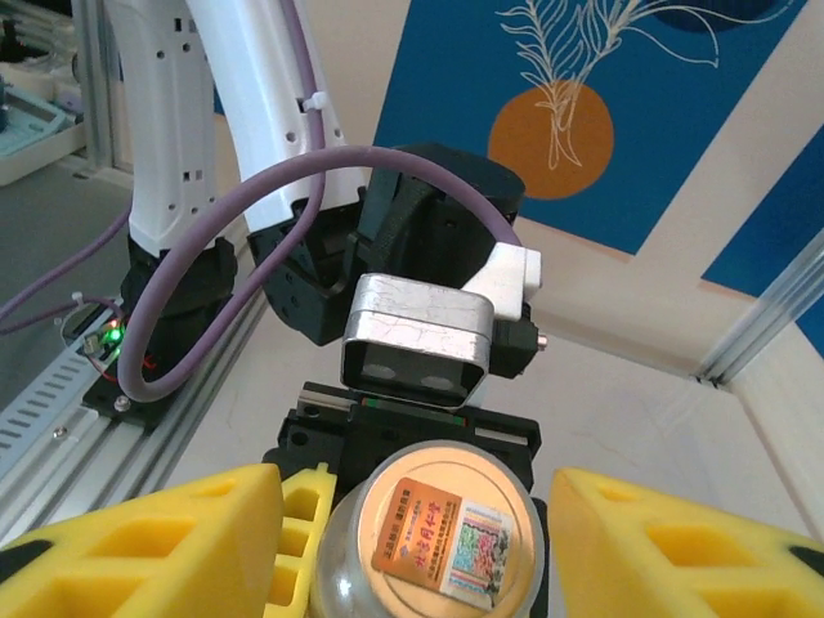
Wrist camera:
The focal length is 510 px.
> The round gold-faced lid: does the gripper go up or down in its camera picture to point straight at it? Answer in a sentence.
In this camera frame, the fingers aim at the round gold-faced lid once they move down.
